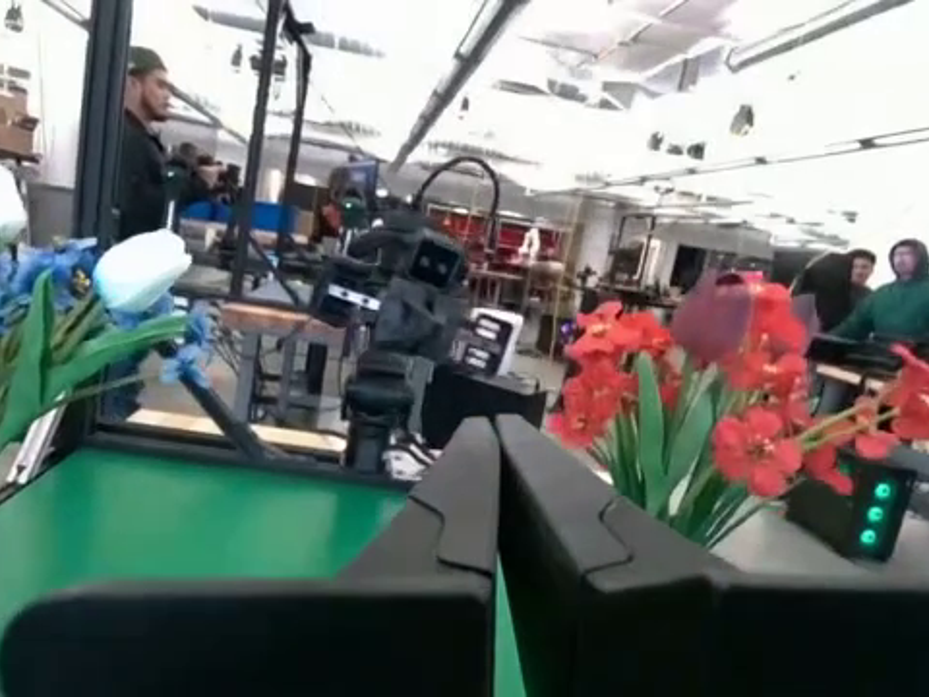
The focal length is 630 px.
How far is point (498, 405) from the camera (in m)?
2.728
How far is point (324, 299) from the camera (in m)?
0.574
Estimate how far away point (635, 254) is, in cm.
501.1
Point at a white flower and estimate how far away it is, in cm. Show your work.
Pixel: (140, 268)
Edge pixels: (104, 300), (177, 234)
Size in the image = √((177 − 104)² + (300 − 234)²) = 98 px
Physical size ≈ 4.7 cm
Depth = focal length × physical size / size in the image = 630 × 4.7 / 98 = 30.2 cm
